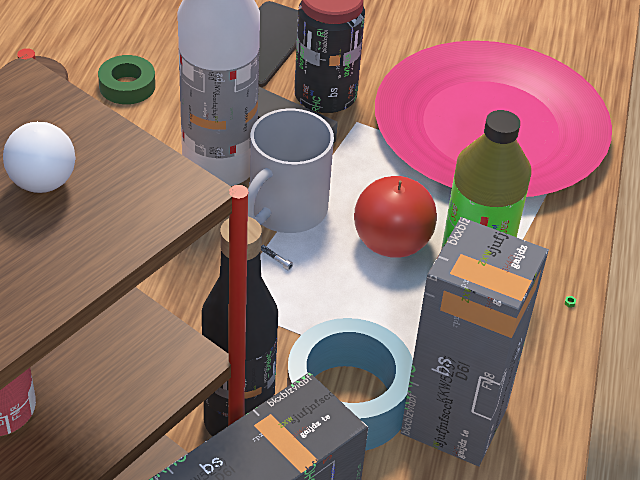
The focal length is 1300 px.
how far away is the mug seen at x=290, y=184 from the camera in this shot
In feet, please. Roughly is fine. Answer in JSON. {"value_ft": 4}
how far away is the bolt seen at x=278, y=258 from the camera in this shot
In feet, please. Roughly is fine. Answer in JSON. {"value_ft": 4}
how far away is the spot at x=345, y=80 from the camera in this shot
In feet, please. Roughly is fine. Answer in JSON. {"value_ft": 4}
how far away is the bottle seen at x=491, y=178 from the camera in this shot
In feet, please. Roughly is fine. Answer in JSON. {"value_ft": 4}
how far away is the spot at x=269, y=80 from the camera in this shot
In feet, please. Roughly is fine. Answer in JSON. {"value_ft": 5}
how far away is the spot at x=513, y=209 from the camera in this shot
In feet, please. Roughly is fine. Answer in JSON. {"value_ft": 4}
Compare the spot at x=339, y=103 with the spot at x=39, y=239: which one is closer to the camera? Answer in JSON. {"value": "spot at x=39, y=239"}
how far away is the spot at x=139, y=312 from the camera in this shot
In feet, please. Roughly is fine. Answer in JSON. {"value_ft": 3}
